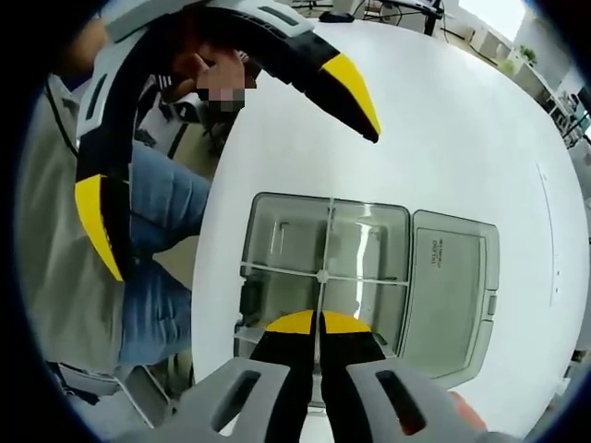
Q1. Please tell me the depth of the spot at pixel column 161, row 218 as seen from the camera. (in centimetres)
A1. 26.7cm

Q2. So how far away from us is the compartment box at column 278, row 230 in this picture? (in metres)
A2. 0.182m

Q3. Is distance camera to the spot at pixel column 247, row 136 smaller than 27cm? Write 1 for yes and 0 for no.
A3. 1

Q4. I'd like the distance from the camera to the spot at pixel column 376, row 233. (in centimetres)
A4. 17.3cm

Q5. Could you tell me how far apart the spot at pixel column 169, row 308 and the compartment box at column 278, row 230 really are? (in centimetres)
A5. 29.2cm

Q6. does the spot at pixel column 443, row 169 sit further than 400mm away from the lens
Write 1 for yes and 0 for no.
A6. 0

